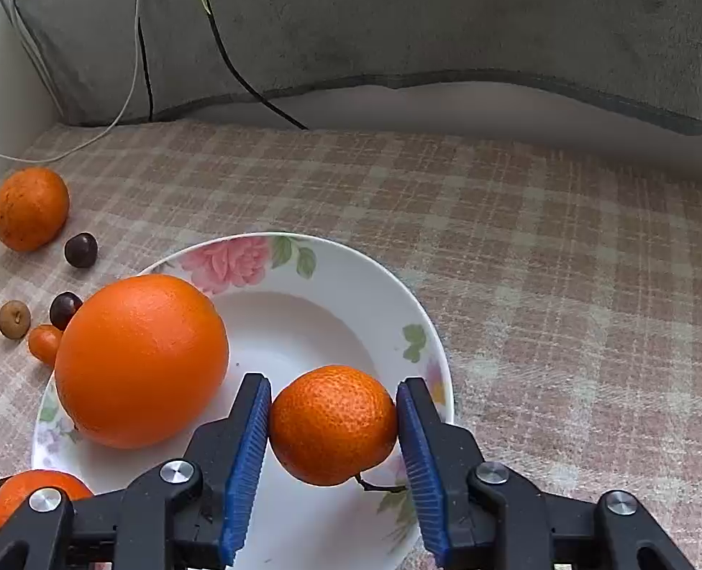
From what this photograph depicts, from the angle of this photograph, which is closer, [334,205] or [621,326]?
[621,326]

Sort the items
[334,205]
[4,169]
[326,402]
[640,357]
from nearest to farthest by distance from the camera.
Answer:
[326,402] < [640,357] < [334,205] < [4,169]

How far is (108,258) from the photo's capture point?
10.63 inches

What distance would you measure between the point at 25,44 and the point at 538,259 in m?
0.58

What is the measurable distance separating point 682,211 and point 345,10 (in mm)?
249

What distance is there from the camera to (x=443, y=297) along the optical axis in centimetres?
20.8

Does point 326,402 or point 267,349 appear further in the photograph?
point 267,349

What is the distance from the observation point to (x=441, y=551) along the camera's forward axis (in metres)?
0.07

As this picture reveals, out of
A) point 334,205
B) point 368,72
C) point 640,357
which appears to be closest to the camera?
point 640,357

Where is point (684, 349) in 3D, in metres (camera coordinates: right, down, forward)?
(0.157, 0.031, 0.163)

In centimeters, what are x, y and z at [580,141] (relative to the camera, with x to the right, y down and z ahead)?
(15.0, -9.2, 25.0)

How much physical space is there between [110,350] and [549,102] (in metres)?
0.27

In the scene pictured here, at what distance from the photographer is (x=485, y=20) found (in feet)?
0.72

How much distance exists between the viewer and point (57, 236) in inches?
11.80

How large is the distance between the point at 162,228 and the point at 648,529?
29.6 centimetres

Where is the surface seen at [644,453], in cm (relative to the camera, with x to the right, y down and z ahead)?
(12.0, 6.8, 14.2)

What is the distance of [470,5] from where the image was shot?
0.22 metres

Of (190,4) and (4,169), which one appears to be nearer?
(190,4)

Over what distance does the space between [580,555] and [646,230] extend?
20.5 cm

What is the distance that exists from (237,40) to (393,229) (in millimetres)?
201

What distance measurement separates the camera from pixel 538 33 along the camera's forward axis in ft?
0.68

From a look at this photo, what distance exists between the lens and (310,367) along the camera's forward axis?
186mm

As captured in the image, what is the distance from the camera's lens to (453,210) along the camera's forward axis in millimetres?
240
